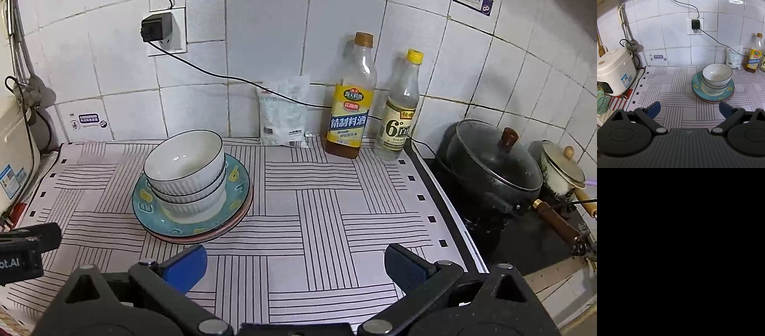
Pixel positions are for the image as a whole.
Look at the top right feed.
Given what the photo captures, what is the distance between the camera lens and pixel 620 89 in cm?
44.0

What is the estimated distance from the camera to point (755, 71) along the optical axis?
19.91 inches

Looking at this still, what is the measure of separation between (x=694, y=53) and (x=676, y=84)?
0.714 ft

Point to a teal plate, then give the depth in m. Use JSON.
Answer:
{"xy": [697, 89], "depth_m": 0.426}

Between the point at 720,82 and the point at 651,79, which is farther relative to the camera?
the point at 651,79

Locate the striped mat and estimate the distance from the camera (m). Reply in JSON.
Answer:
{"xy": [675, 98], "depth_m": 0.448}

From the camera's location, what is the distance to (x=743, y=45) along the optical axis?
0.481 metres

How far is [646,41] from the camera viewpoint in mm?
519

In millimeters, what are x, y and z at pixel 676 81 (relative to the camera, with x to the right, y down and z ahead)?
(-25, -14, 525)

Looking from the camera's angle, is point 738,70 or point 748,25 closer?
point 748,25

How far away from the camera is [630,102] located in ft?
1.461

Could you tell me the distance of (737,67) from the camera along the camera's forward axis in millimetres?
541

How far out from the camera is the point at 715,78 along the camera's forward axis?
405mm

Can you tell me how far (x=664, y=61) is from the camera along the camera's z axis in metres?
0.615

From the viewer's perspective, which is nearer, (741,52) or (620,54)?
(620,54)

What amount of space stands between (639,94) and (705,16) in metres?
0.533

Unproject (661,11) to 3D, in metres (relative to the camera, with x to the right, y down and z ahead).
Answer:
(-0.111, -0.371, 0.389)

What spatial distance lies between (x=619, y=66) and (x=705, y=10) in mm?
508

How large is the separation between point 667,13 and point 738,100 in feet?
1.830

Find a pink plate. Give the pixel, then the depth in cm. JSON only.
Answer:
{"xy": [715, 102], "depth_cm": 38.3}
